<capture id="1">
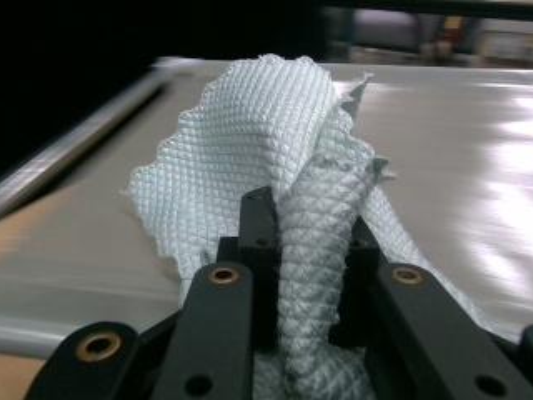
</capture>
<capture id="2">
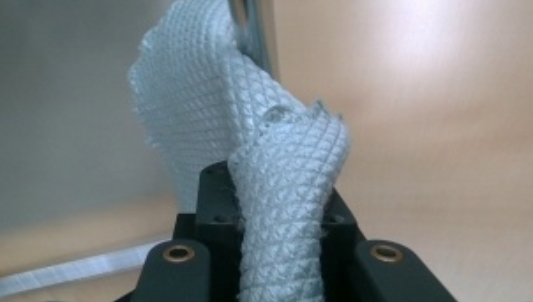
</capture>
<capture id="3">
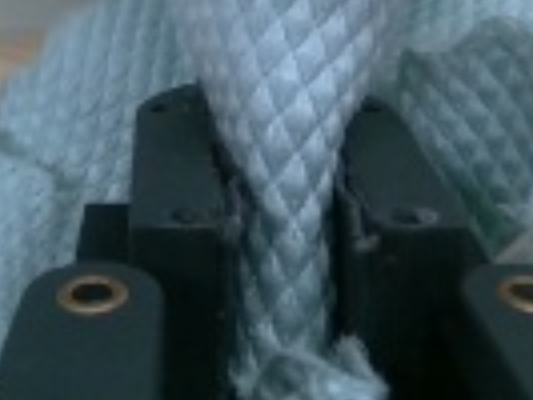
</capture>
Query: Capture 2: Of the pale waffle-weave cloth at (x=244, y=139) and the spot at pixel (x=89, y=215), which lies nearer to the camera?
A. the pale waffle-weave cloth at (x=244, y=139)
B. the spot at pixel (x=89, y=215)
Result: A. the pale waffle-weave cloth at (x=244, y=139)
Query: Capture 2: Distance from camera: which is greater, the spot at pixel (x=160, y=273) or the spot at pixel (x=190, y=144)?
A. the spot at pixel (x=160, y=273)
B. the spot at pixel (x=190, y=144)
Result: B. the spot at pixel (x=190, y=144)
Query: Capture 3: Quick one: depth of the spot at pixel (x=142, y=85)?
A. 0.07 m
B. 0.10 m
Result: B. 0.10 m
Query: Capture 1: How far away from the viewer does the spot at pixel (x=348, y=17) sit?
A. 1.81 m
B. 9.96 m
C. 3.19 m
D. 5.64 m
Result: A. 1.81 m
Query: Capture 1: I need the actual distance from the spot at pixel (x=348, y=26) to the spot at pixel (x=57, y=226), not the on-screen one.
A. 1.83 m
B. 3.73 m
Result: A. 1.83 m
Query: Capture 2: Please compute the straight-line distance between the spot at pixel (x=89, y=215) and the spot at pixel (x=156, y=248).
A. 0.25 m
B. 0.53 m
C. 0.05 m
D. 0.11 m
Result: D. 0.11 m
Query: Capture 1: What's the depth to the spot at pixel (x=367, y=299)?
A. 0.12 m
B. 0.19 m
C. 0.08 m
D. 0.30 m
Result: C. 0.08 m
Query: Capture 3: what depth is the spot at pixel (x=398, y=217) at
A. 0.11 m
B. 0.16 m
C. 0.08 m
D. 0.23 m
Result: C. 0.08 m
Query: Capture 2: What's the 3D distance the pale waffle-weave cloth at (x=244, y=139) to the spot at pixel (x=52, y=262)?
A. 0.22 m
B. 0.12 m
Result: B. 0.12 m
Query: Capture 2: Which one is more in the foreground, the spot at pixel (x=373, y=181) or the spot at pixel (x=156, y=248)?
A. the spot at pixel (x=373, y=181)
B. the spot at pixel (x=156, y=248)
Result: B. the spot at pixel (x=156, y=248)
